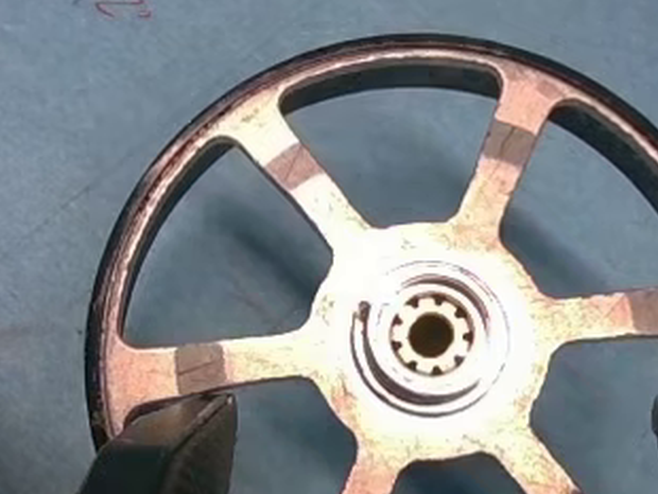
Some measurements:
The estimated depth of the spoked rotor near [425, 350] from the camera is 10 cm.
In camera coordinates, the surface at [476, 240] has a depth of 11 cm.
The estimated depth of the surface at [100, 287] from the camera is 11 cm.
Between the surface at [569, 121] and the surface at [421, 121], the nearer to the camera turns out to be the surface at [569, 121].
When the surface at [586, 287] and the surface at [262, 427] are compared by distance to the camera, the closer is the surface at [262, 427].
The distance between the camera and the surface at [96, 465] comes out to 8 cm.
